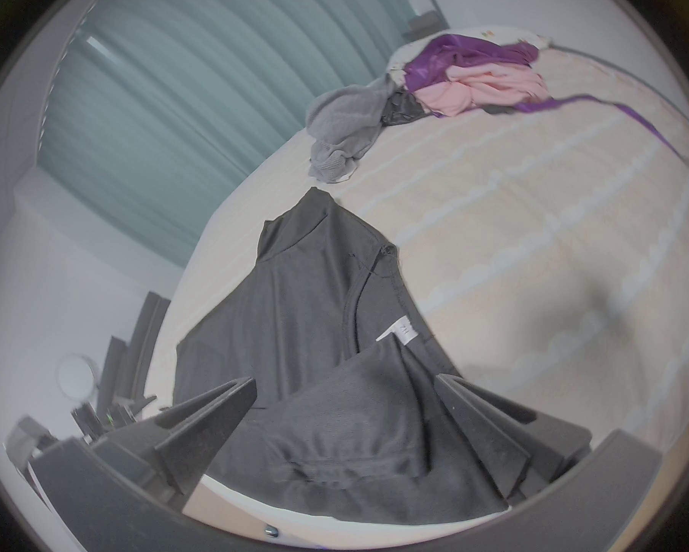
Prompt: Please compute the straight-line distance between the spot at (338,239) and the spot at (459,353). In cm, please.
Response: 17.2

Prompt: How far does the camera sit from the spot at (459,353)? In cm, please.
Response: 11.9

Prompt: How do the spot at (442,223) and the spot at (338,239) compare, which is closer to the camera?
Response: spot at (442,223)

